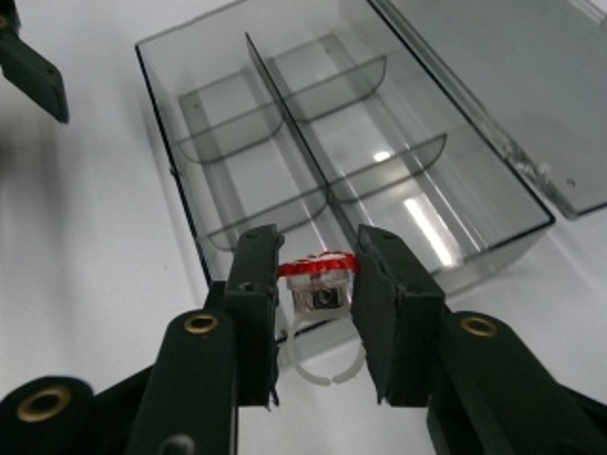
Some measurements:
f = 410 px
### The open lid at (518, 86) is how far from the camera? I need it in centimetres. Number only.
22.9

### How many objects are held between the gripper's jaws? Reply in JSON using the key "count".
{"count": 1}

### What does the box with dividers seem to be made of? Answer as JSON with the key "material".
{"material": "clear plastic"}

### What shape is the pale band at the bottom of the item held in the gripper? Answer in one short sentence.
It is a ring with a small gap in it.

